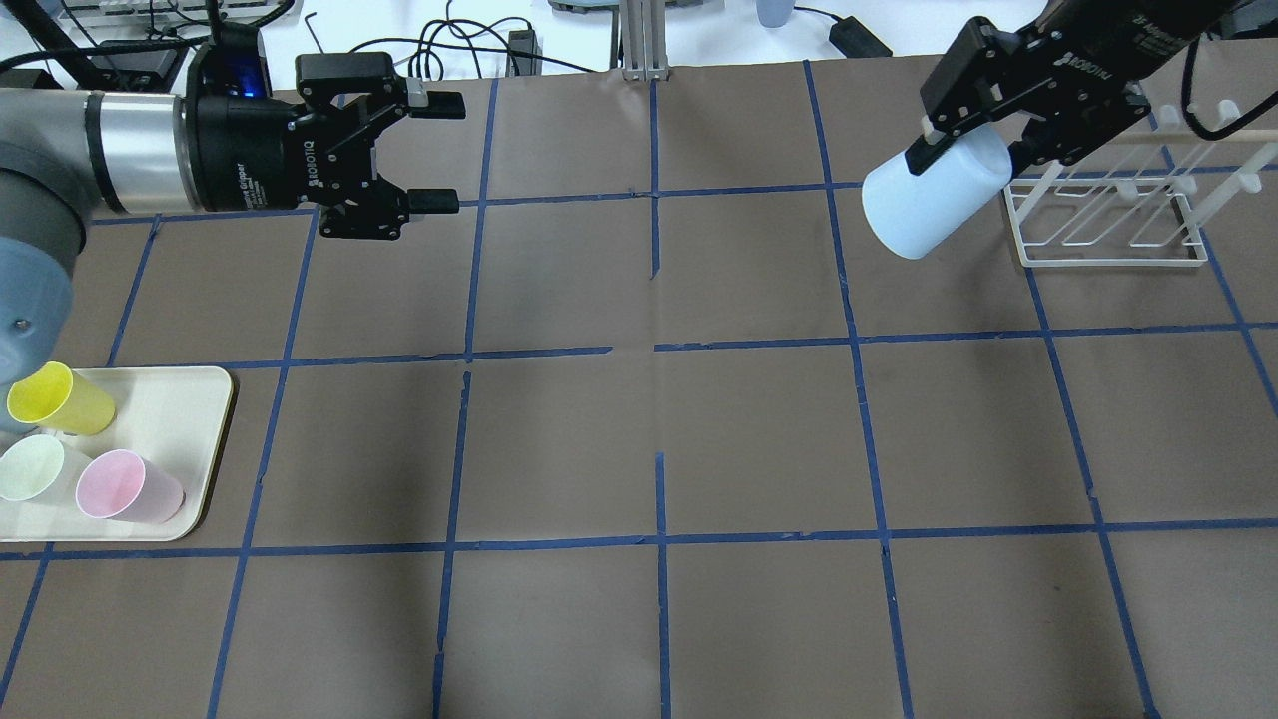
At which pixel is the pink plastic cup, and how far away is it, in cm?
(116, 483), 80.6 cm
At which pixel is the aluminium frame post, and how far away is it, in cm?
(643, 22), 97.1 cm
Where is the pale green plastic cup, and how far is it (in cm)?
(30, 464), 81.2 cm
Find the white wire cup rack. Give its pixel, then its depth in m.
(1085, 223), 0.909 m
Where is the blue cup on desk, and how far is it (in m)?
(771, 13), 1.177 m
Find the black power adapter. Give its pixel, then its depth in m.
(849, 35), 1.156 m
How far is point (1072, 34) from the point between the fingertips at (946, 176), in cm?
13.2
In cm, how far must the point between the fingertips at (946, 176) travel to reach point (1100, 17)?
14.6
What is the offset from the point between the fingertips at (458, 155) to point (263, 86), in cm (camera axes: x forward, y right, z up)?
-1.5, -13.9, 4.6
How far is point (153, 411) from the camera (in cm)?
87.9
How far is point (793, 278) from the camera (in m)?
0.911
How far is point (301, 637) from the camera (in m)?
0.767
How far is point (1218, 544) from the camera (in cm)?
75.1
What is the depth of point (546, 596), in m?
0.767
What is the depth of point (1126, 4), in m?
0.362
